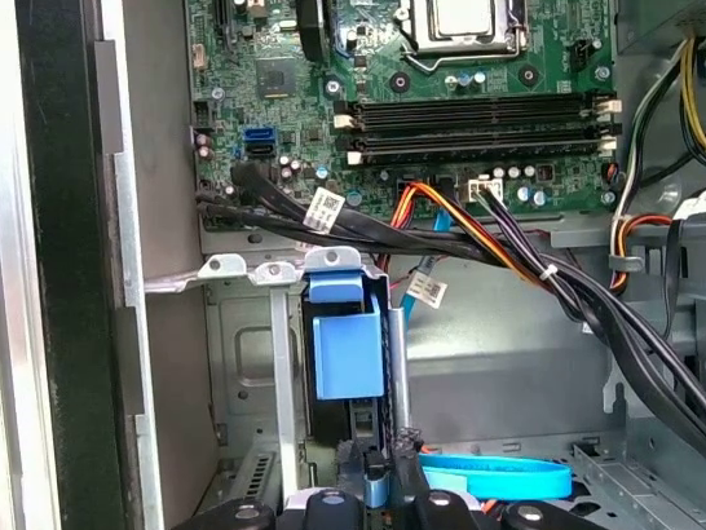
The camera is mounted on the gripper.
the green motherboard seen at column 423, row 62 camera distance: 29.4 centimeters.
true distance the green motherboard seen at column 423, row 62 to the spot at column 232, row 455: 26.0 centimeters.
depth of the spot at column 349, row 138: 28.3 centimeters.
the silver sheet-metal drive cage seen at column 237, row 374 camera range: 31.2 centimeters.
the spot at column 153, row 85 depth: 22.2 centimeters.
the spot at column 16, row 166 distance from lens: 30.8 centimeters.
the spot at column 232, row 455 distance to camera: 31.1 centimeters.
